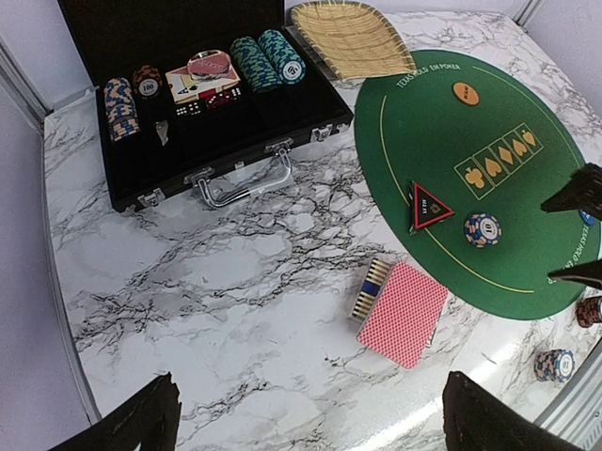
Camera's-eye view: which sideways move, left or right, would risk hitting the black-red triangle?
right
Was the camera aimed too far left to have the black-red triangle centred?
yes
